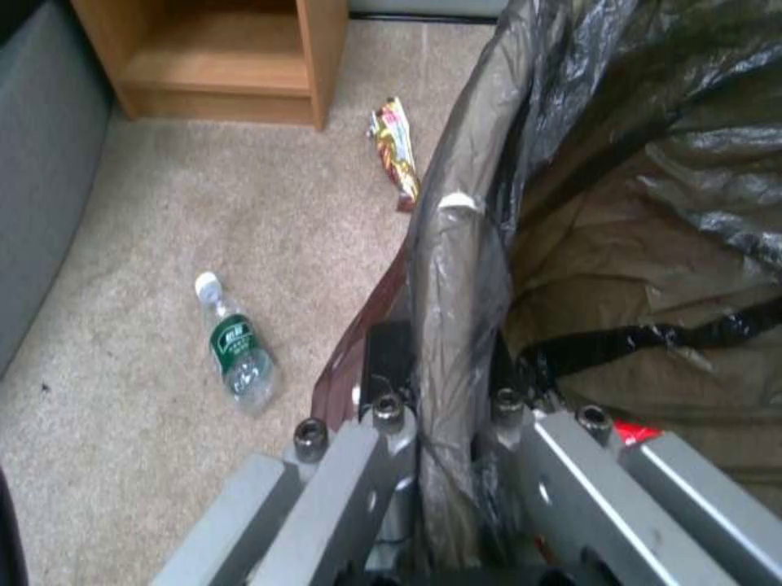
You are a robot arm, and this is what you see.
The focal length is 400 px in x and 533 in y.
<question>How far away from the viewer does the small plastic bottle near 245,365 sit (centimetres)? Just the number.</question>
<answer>52.6</answer>
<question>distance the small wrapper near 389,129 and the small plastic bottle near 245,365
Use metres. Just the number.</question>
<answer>0.417</answer>
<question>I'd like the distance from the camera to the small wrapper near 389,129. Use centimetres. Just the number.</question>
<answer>74.2</answer>
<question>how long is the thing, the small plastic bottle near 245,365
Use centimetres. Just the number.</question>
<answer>19.7</answer>
